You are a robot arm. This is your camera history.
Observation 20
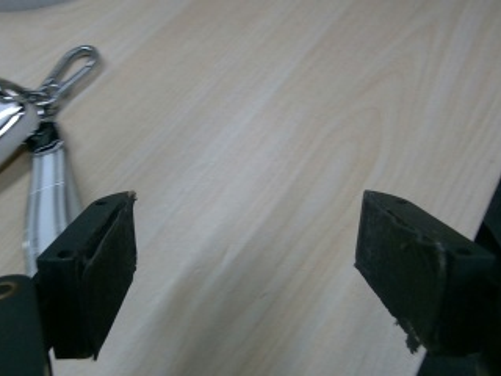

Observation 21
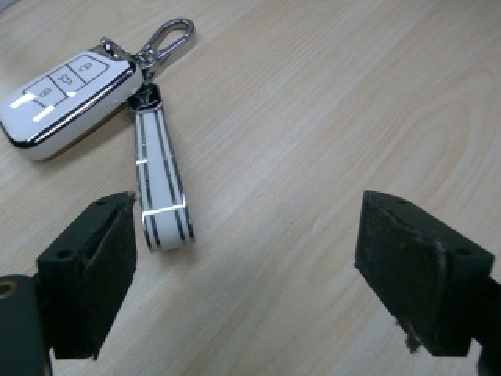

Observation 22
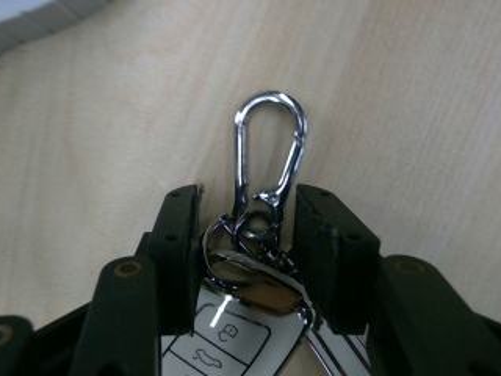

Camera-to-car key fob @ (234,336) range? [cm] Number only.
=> 9.9
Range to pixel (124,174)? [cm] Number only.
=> 11.1
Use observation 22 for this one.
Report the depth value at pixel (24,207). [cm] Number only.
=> 11.1
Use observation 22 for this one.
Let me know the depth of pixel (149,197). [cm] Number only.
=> 11.2
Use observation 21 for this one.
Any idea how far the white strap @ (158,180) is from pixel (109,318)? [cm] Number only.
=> 6.6
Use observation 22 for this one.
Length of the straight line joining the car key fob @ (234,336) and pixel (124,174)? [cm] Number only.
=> 6.2
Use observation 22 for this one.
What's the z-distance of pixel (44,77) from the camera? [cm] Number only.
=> 10.5
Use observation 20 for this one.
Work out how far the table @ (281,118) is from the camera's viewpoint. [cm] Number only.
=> 17.4
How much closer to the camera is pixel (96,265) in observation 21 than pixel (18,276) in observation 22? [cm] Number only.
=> 4.4
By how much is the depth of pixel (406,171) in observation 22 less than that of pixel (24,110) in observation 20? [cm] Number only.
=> 2.8
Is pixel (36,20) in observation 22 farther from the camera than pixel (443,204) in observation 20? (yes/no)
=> no
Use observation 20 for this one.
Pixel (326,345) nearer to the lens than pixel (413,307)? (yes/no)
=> no
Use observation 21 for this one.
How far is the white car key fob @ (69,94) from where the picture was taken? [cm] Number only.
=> 14.8
